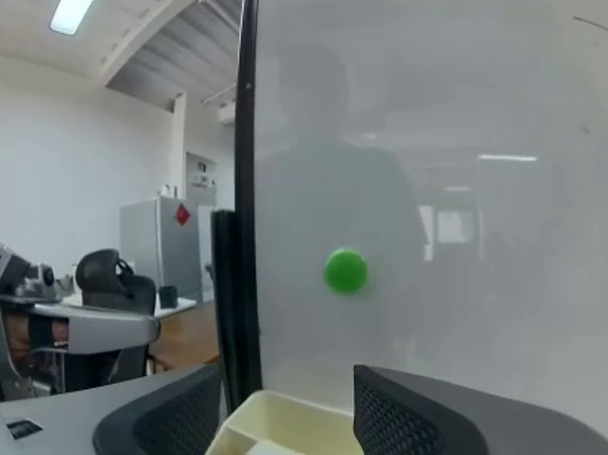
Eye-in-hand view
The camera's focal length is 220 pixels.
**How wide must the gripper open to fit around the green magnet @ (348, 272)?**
about 34 millimetres

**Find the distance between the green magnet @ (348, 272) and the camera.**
about 174 millimetres

